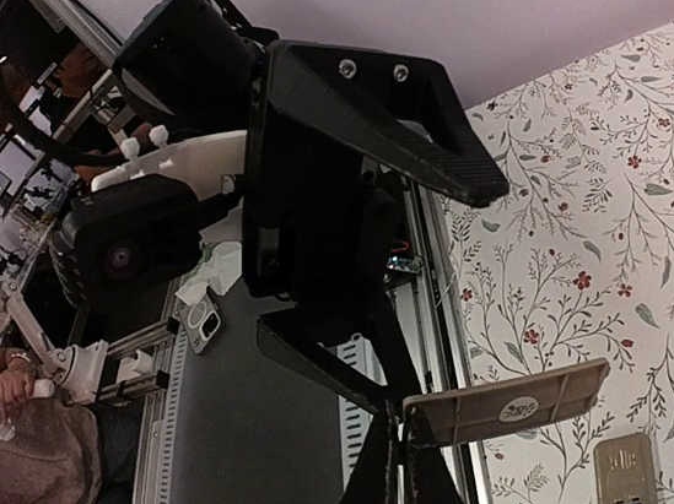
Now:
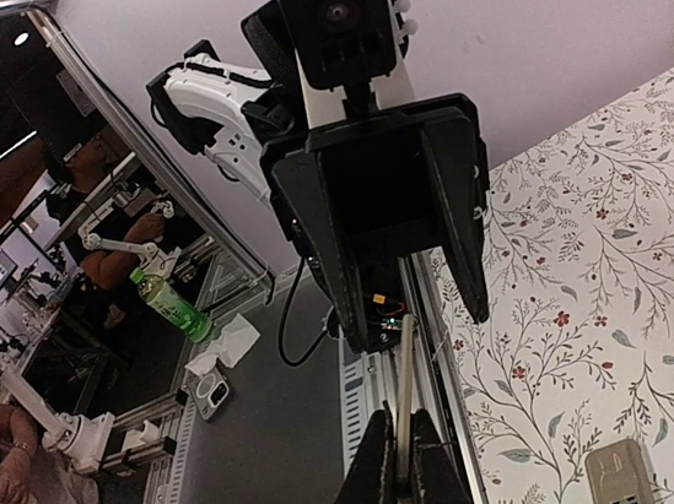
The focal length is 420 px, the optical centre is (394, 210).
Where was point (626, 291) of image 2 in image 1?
[655, 259]
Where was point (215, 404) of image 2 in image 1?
[206, 336]
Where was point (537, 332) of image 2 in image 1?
[554, 293]
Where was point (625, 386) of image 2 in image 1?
[643, 371]
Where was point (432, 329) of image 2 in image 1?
[438, 269]
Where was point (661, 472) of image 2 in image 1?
[667, 471]
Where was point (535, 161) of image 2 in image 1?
[561, 86]
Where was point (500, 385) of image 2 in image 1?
[510, 348]
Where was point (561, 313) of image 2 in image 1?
[582, 273]
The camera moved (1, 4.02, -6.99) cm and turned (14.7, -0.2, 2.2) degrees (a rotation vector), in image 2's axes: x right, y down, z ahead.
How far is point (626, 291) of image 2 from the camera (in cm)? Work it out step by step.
In image 1: (655, 259)
Lens distortion: too large to triangulate
Depth by eye ≈ 40.6 cm
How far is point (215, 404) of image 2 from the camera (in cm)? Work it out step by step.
In image 1: (206, 336)
Lens distortion: too large to triangulate
Depth by eye ≈ 62.2 cm
